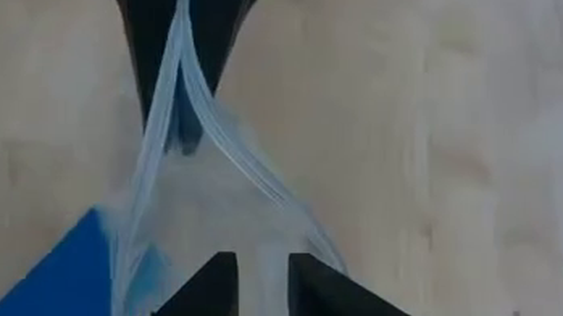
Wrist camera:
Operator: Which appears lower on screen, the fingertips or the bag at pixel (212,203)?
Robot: The fingertips are lower in the image.
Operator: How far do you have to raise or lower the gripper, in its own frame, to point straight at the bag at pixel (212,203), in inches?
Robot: The up/down offset of the bag at pixel (212,203) from the tool axis, in the gripper's frame, is 2.4 in down.
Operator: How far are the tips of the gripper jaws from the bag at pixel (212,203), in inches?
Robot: The gap between the jaw tips and the bag is about 7.5 in.
